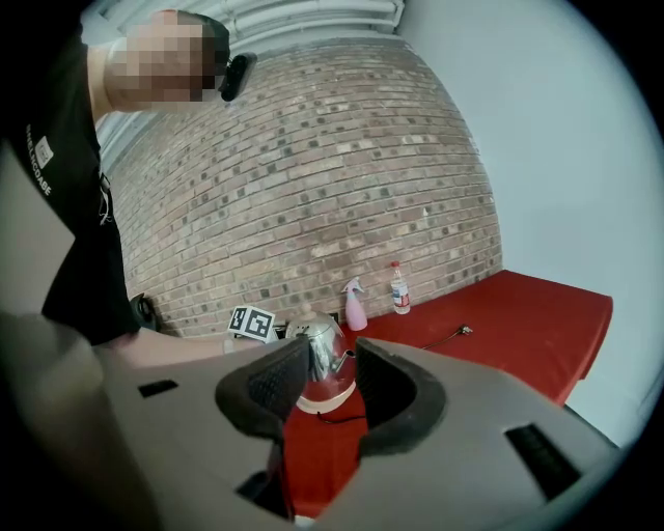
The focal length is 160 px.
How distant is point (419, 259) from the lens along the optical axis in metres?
0.655

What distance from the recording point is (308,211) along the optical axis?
2.058 ft

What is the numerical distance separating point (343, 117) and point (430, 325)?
3.127 feet

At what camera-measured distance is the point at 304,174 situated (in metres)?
0.608

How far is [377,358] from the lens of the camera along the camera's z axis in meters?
0.079

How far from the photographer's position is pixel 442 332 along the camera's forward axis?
43.1 centimetres

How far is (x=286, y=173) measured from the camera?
60.6 centimetres

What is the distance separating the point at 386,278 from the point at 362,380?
61.2cm

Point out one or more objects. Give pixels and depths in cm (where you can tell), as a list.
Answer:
- plug (463,330): 37.2 cm
- pink spray bottle (355,306): 60.5 cm
- kettle (320,372)
- clear bottle (399,288)

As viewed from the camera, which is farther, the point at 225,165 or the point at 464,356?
the point at 225,165

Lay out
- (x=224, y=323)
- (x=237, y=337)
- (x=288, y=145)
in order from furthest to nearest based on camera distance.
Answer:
1. (x=224, y=323)
2. (x=288, y=145)
3. (x=237, y=337)

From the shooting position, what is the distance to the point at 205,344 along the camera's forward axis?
0.880ft

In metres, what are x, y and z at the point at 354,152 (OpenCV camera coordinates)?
(0.098, -0.480, 0.598)

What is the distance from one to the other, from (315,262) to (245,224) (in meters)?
0.356

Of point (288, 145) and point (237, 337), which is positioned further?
point (288, 145)

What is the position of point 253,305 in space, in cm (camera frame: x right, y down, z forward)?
(-36.2, 19.7, 67.2)

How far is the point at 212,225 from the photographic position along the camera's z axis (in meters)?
0.626

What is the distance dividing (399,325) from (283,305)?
19.51 inches
